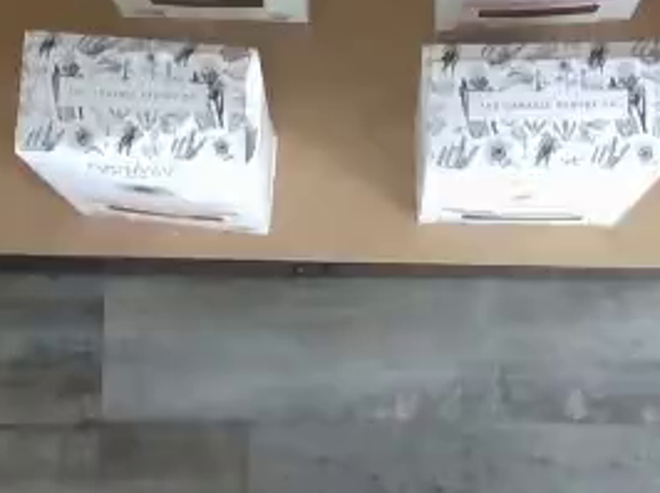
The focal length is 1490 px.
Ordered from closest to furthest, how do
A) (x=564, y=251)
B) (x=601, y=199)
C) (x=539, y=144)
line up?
(x=539, y=144)
(x=601, y=199)
(x=564, y=251)

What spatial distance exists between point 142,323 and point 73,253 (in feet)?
0.270

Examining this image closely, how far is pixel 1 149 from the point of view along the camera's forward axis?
951 millimetres

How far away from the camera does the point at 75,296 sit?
1003 mm

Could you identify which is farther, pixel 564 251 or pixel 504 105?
pixel 564 251

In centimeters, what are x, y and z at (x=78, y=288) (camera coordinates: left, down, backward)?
(17.1, 2.9, -100.4)

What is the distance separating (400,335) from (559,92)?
281mm

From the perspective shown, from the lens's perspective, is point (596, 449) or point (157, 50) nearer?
point (157, 50)

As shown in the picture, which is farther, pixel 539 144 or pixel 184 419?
pixel 184 419

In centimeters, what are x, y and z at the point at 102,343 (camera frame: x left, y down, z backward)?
(15.3, 6.5, -99.6)

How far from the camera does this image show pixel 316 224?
0.934m

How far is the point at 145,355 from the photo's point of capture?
3.262ft

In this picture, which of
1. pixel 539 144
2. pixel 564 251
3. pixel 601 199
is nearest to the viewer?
pixel 539 144

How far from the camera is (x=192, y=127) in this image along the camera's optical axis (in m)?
0.757

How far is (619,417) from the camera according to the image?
0.975 m

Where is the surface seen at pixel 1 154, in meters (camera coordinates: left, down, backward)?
(0.211, -0.059, -0.951)

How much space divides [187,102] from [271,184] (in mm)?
159

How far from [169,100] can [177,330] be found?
271mm

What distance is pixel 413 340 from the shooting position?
0.988m

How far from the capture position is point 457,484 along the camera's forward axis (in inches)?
38.25

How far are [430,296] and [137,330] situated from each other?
0.197 meters

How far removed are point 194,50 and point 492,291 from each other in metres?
0.317

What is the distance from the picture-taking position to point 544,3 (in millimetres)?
893
